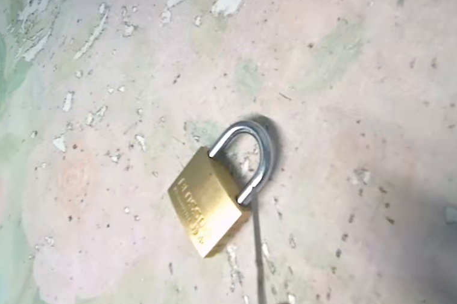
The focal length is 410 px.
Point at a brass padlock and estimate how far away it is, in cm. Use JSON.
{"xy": [208, 197], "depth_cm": 16.8}
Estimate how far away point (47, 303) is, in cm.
23.6
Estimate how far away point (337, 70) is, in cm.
15.5
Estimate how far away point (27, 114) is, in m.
0.285
